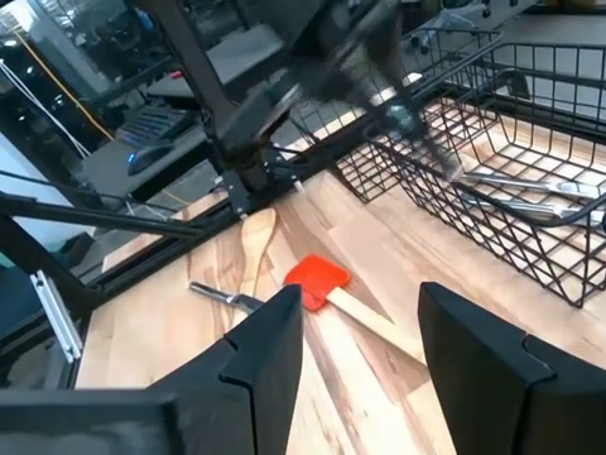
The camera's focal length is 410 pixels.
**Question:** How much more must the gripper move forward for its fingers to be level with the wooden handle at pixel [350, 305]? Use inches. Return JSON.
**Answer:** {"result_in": 11.4}

